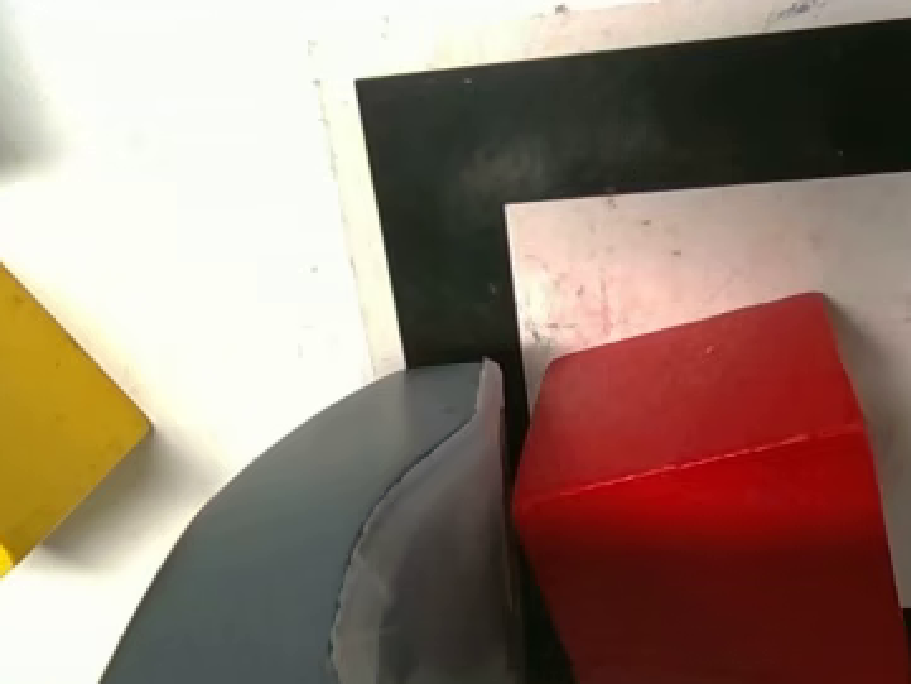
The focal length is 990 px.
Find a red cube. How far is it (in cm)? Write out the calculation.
Position in the image: (697, 501)
Opposite edges: (535, 574), (877, 494)
Size in pixels = sqrt((877 - 535)**2 + (574 - 494)**2) = 351 px
Actual size ~ 4.0 cm
Distance = focal length * actual size / size in pixels = 990 * 4.0 / 351 = 11.3 cm
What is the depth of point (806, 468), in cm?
10.8
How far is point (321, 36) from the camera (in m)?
0.13
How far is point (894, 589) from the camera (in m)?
0.11
